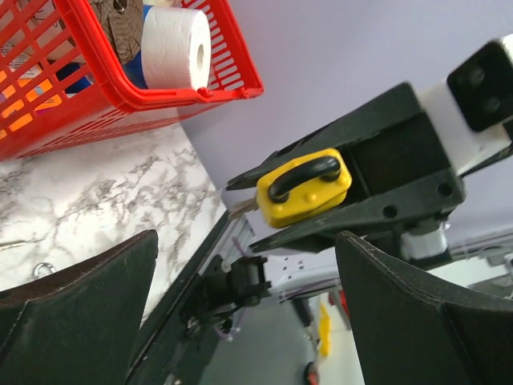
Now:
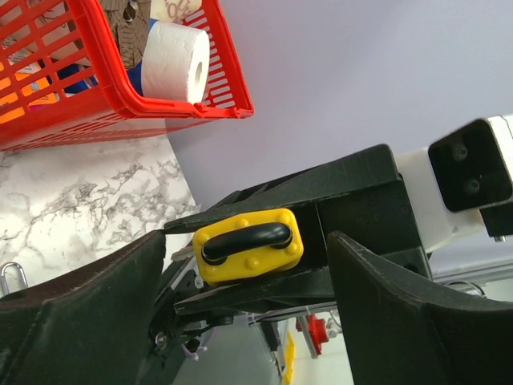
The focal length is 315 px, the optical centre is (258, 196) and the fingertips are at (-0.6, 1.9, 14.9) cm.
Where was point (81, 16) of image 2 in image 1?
[68, 12]
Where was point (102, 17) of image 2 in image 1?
[89, 10]
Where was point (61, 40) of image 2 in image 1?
[55, 40]
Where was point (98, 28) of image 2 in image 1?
[87, 23]
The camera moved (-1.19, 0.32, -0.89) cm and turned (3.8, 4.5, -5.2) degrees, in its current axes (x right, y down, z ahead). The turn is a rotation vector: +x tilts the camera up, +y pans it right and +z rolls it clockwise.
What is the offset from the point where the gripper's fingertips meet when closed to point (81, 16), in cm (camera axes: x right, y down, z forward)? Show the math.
Same point in image 1: (68, 12)
Lens distortion: small
Without the rotation = (68, 12) rotated by (-3.8, -4.5, 5.2) degrees = (58, 13)
Shift in x = 58 - 81 = -23 px
Pixels from centre = 58 - 258 = -200 px
Depth = (focal length · move right - pixels from centre · move ahead) / shift = (315 · (-1.19) - (-200) · (-0.89)) / (-23) = (-374.85 - 178) / (-23) = -552.85 / (-23) = 24.0 cm
Right of the camera ≈ -13.7 cm
Down from the camera ≈ -13.9 cm
From the fingertips = (right, down, depth) - fingertips = (-13.7, -13.9, 24.0) - (-0.6, 1.9, 14.9) = (-13.1, -15.8, 9.1) cm
Is that point where the fingertips would close? no
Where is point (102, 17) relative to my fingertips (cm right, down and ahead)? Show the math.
Same point in image 1: (89, 10)
Lens distortion: small
Without the rotation = (89, 10) rotated by (-3.8, -4.5, 5.2) degrees = (80, 14)
Shift in x = 80 - 102 = -22 px
Pixels from centre = 80 - 258 = -178 px
Depth = (focal length · move right - pixels from centre · move ahead) / shift = (315 · (-1.19) - (-178) · (-0.89)) / (-22) = (-374.85 - 158.42) / (-22) = -533.27 / (-22) = 24.2 cm
Right of the camera ≈ -12.2 cm
Down from the camera ≈ -14.0 cm
From the fingertips = (right, down, depth) - fingertips = (-12.2, -14.0, 24.2) - (-0.6, 1.9, 14.9) = (-11.6, -15.9, 9.3) cm
Is that point where the fingertips would close? no
